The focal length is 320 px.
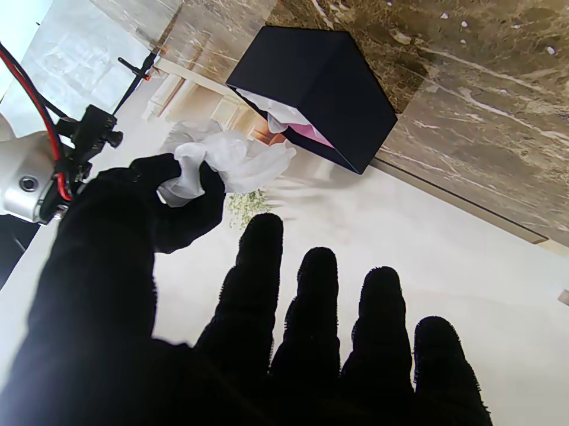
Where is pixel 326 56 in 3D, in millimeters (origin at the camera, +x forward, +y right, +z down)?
(268, 34, -128)

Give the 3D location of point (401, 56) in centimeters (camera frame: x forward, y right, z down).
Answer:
(25.5, 9.1, -12.2)

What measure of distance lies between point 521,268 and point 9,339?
1385 mm

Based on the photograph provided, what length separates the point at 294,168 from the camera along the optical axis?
2.423 feet

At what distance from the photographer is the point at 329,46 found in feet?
0.89

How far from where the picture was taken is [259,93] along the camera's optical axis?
0.995 ft

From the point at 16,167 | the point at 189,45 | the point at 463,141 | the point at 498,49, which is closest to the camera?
the point at 498,49

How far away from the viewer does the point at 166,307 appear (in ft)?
2.64

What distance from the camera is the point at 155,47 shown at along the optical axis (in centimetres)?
81.4

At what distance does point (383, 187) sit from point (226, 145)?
1.367 feet

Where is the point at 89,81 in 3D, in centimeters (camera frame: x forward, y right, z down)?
(173.1, -104.5, -70.7)

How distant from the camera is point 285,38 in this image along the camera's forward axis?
12.27 inches

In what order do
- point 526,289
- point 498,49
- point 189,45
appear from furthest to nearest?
point 189,45 → point 526,289 → point 498,49

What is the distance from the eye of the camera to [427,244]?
0.57 meters

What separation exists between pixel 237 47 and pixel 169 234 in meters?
0.30

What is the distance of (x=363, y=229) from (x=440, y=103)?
0.37 metres

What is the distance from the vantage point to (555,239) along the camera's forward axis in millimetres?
413

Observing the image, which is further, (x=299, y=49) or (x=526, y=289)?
(x=526, y=289)

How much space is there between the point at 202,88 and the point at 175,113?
0.12 metres

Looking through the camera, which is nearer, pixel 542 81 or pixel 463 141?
pixel 542 81

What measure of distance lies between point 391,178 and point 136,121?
89.6 cm

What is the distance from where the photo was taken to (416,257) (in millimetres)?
577

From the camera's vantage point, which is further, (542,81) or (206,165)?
(206,165)
